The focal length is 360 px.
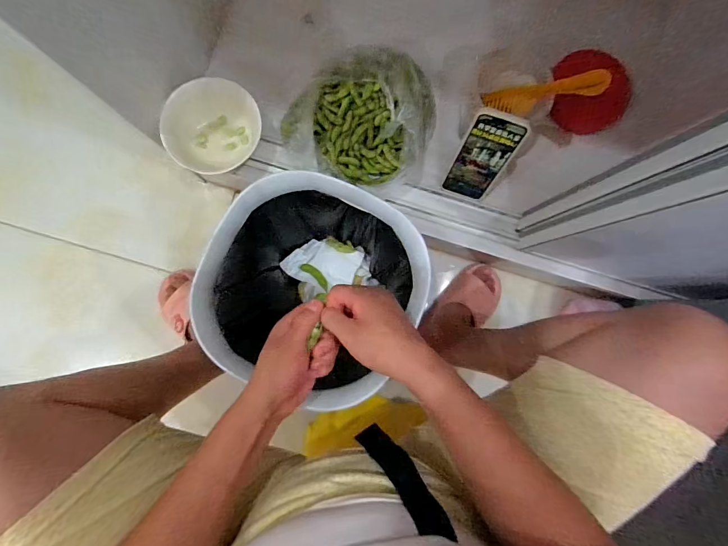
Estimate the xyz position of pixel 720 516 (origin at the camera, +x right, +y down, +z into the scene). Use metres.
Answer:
(0.396, 0.271, 0.399)

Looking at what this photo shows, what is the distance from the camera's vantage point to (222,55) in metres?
0.630

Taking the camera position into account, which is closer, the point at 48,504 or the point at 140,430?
the point at 48,504

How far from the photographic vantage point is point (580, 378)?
35.6 centimetres

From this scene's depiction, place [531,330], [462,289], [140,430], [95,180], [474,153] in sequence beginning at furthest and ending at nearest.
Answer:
[95,180] > [462,289] > [474,153] > [531,330] > [140,430]

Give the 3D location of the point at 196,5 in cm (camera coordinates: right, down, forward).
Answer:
(-26.3, -42.1, 56.4)

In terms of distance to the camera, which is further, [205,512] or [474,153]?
[474,153]

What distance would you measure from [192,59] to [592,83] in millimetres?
602

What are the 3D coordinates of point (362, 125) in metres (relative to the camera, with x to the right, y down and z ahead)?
(-0.002, -0.243, 0.591)

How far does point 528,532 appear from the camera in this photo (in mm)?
300

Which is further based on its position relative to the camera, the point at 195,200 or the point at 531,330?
the point at 195,200

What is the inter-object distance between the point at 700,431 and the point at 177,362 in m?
0.567

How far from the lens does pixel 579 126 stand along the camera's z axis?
63.0cm

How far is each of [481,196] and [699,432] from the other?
428 millimetres

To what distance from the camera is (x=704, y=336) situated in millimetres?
321

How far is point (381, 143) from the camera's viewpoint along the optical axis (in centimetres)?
59.5

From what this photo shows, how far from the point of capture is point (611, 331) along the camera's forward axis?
37.6cm

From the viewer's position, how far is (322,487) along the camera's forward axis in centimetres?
34.6

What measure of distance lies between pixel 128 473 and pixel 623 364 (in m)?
0.493

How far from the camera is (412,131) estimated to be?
0.538 m

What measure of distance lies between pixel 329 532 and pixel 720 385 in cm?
35.7

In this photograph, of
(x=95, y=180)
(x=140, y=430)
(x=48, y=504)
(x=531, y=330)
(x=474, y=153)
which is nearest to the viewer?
(x=48, y=504)

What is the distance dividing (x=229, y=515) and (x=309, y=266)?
35.4 cm
